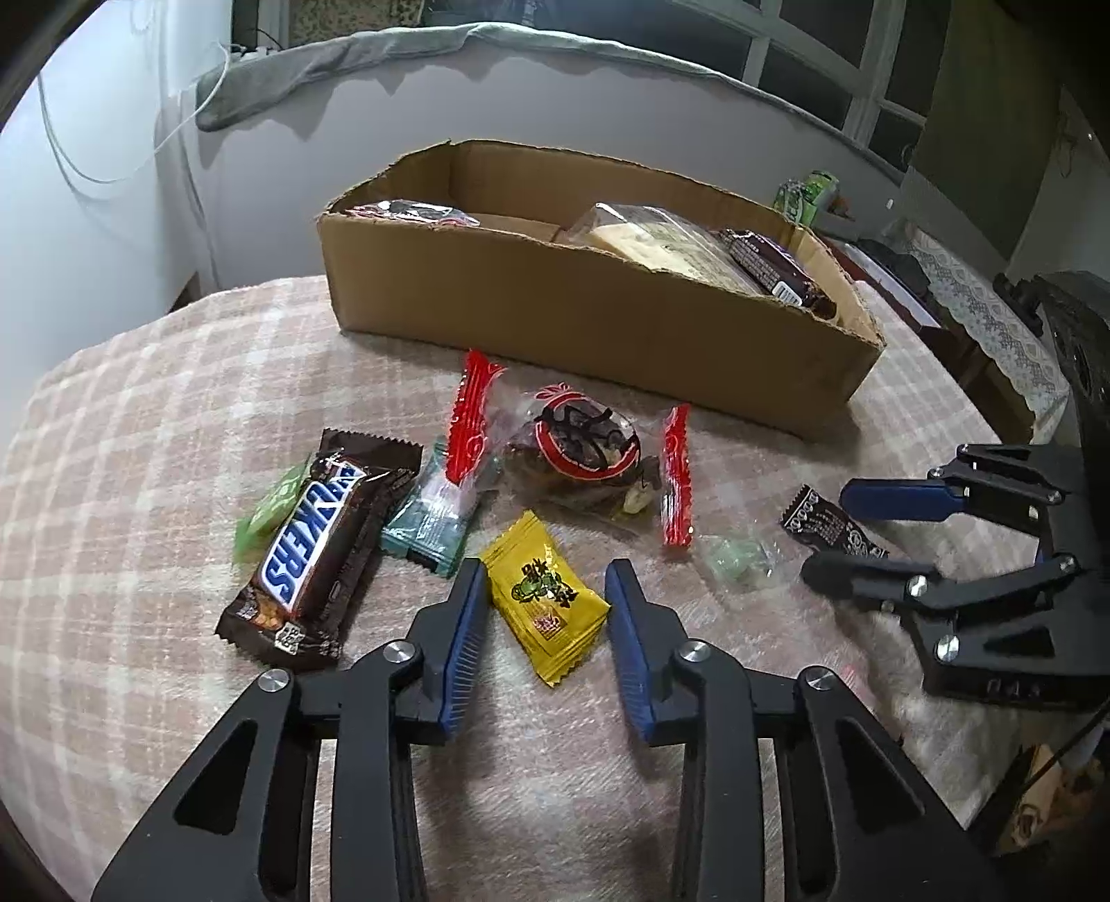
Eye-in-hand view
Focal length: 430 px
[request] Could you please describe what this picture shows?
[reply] Black gripper jaws with blue pads are positioned around a small yellow packet on a cloth-covered surface, with other wrapped snacks nearby, an open cardboard box behind them and another gripper at the right.
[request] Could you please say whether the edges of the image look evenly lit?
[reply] No, the corners are darker, and the left wall is much brighter than the area at the upper right.
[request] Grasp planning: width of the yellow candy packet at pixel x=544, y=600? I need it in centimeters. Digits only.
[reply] 2.4
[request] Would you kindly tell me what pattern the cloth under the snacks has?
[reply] It has a pale pinkish-beige and white checked pattern.
